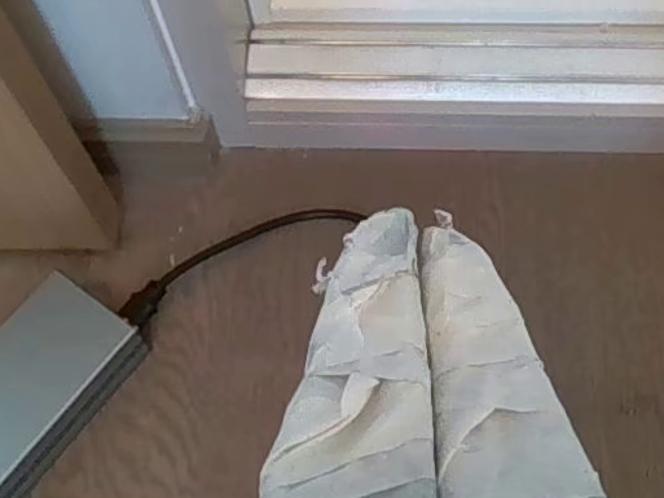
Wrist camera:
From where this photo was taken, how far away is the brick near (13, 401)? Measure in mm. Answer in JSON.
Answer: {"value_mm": 703}
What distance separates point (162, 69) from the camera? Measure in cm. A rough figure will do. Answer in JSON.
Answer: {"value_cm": 74}
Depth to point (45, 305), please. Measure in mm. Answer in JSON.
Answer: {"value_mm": 742}
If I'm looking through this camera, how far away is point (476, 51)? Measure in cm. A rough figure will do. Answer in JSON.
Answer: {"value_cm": 82}
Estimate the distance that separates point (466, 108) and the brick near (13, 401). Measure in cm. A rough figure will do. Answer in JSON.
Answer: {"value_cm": 48}
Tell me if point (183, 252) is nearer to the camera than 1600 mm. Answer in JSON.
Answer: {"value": true}
